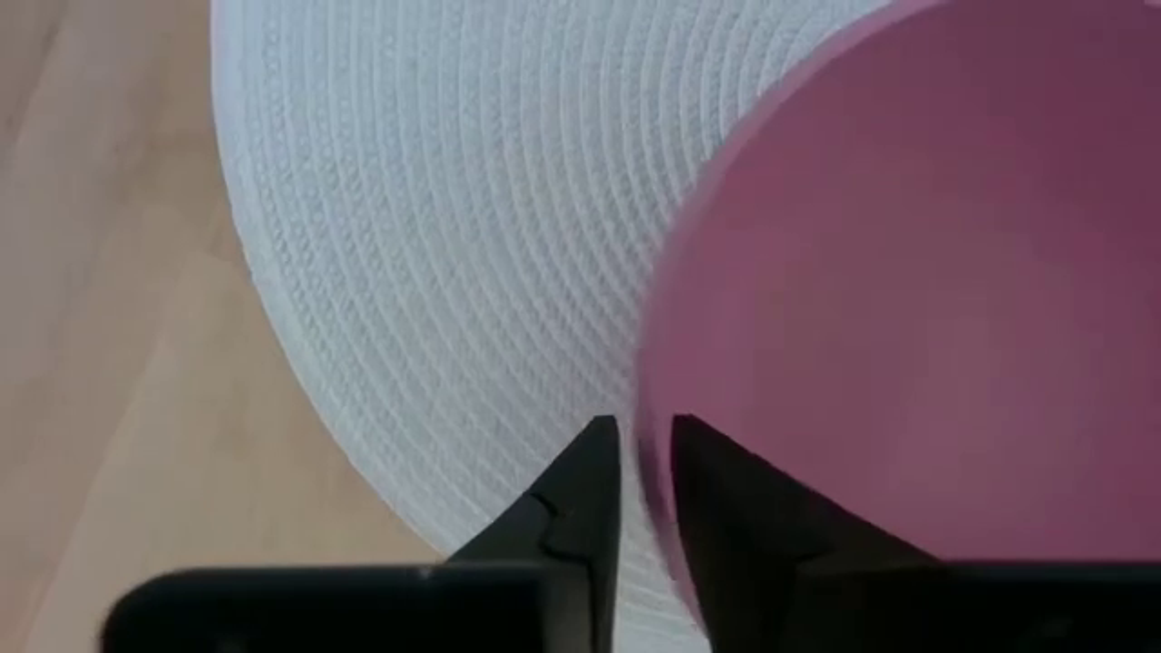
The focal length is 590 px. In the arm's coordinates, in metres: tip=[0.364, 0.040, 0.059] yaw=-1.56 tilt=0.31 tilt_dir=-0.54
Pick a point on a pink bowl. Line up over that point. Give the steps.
Pink bowl: pixel (904, 311)
Where the gripper would land: (589, 385)
Gap right in the picture ≈ 0.067 m
Gap up in the picture ≈ 0.021 m
Picture right, in the arm's axes = (cos(yaw), sin(yaw)) = (cos(-1.56), sin(-1.56)) = (0.011, -1.000)
Picture up, in the arm's axes = (-sin(yaw), cos(yaw)) = (1.000, 0.011)
Move = gap right × picture right + gap up × picture up = 0.067 × (0.011, -1.000) + 0.021 × (1.000, 0.011) = (0.022, -0.067) m
New position = tip + move = (0.364, 0.040) + (0.022, -0.067) = (0.386, -0.027) m
Length of the move = √(0.022² + (-0.067)²) = 0.071 m
Lined up before the move (within 0.02 m)? 0.071 ≥ 0.02, so no
